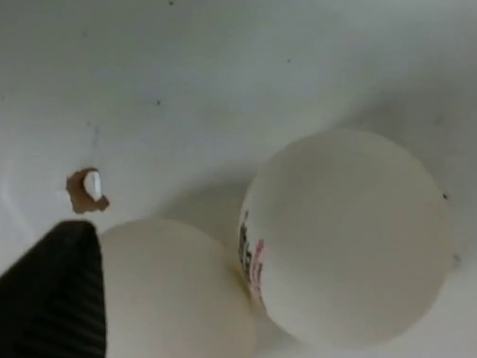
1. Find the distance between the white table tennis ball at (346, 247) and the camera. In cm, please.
15.1 cm
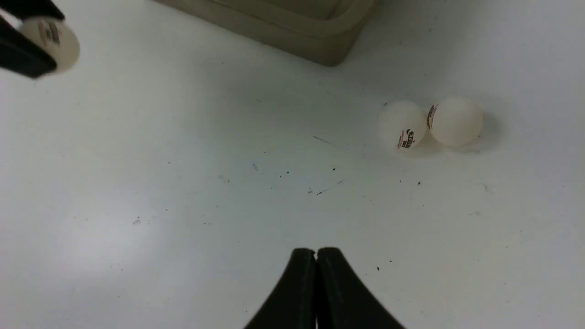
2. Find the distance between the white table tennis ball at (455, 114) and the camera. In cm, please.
31.3 cm
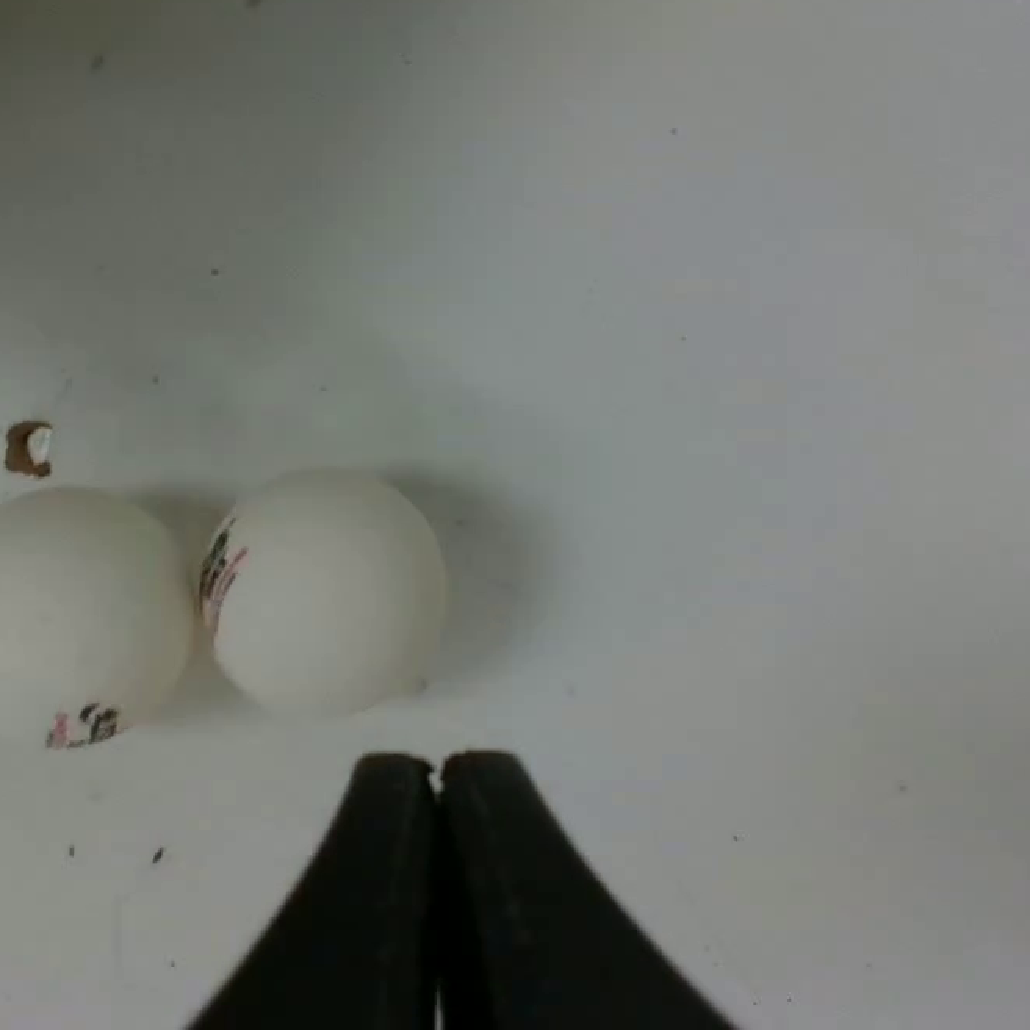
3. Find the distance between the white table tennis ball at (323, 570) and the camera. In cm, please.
21.5 cm
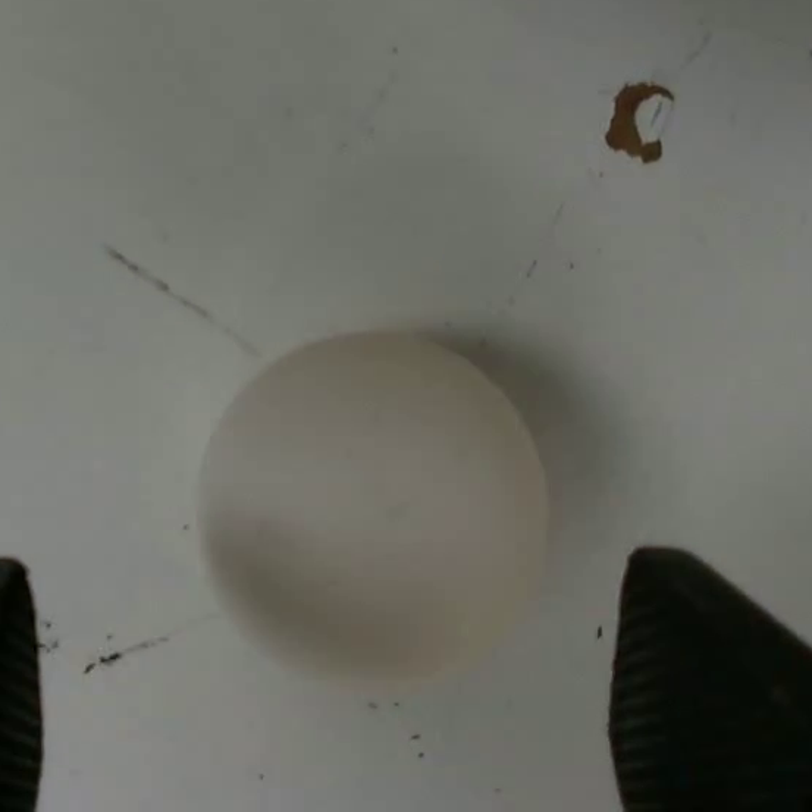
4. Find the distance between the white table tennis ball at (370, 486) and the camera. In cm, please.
17.5 cm
